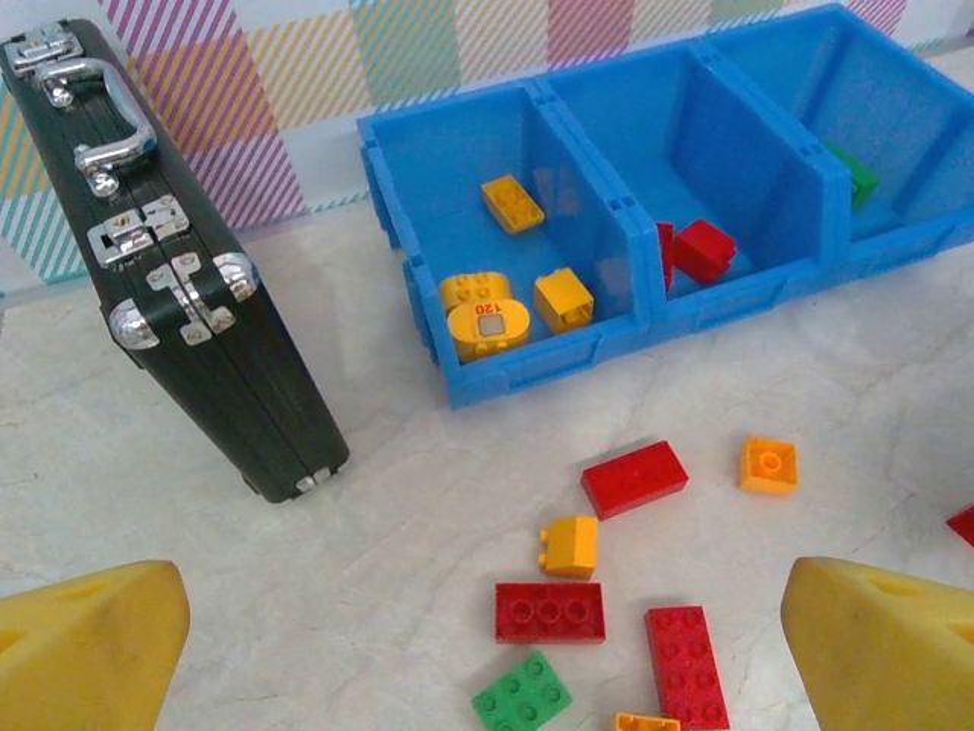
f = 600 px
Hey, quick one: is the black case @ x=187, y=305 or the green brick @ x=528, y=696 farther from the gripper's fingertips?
The green brick.
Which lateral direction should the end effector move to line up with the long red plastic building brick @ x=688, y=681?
Right.
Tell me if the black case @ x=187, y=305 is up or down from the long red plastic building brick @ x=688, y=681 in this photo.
Up.
